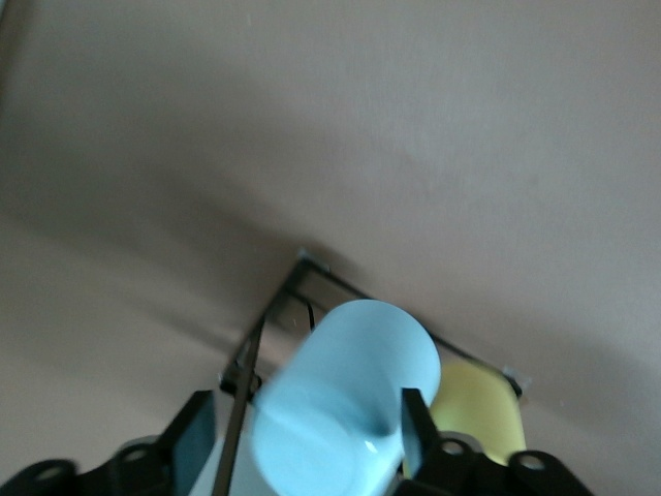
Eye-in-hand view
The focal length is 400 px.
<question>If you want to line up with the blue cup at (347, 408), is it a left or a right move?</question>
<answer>Confirmed: right.</answer>
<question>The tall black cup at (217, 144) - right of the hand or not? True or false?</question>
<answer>This image doesn't seem to have a tall black cup in it.</answer>
